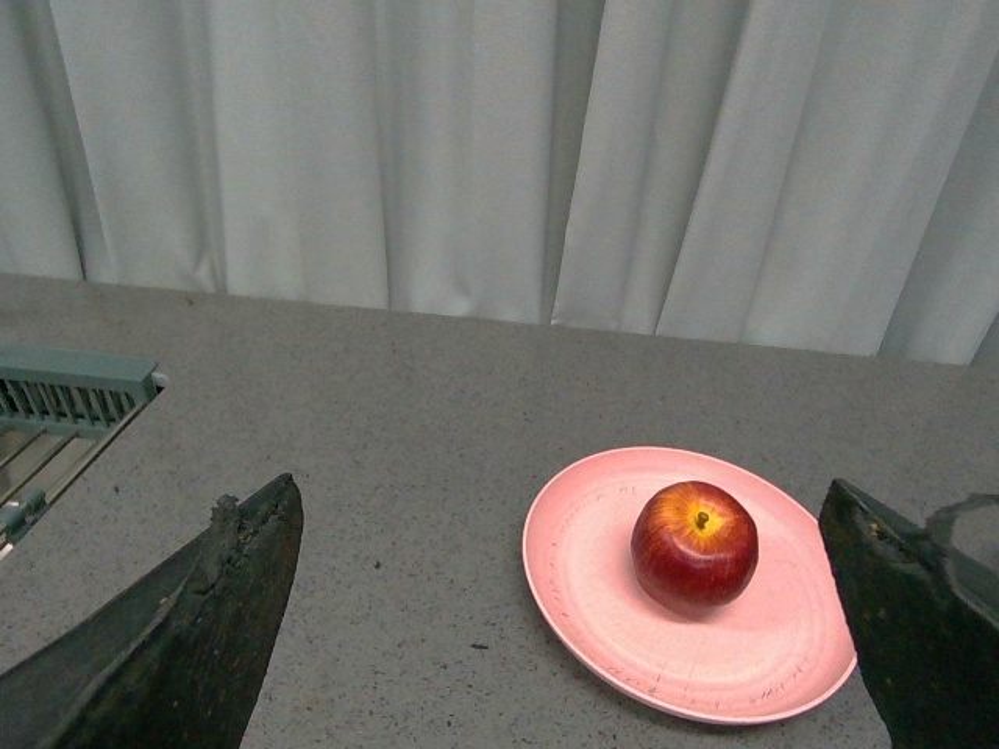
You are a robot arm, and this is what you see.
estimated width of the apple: 3.0 inches.
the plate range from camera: 15.4 inches.
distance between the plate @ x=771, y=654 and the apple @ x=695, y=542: 3.6 inches.
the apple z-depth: 15.0 inches.
